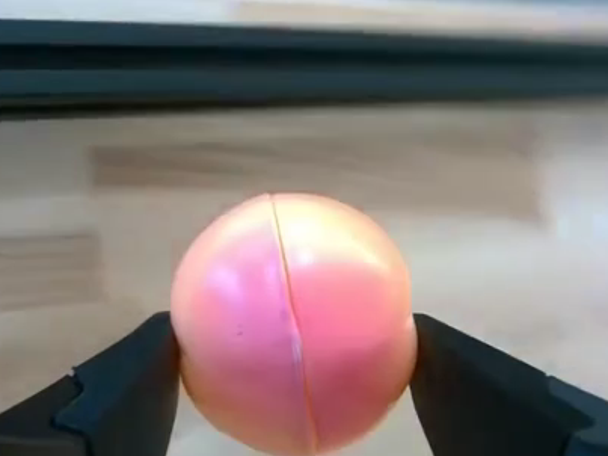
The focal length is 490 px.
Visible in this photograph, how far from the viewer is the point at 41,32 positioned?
0.124 meters

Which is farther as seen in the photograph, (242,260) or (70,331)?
(70,331)

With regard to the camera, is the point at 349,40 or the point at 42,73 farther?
the point at 349,40

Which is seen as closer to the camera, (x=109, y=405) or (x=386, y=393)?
(x=109, y=405)

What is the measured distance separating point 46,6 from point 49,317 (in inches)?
3.69

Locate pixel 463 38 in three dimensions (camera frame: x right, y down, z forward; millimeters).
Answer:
(57, -69, 189)

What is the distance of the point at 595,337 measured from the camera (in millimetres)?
220

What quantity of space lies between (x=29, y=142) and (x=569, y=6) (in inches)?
8.67

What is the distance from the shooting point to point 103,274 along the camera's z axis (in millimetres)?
141

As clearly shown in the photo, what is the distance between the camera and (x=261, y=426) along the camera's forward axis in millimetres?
91

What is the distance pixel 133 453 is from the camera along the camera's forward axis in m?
0.071

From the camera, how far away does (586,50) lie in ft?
0.711

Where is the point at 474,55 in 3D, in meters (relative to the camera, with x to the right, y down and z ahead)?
(0.062, -0.064, 0.192)

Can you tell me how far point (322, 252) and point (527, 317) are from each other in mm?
147

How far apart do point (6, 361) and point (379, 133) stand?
145mm

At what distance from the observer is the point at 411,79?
18.4 cm

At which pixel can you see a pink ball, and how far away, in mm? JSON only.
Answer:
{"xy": [296, 320], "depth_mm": 85}

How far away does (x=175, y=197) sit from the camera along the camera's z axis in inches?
6.00
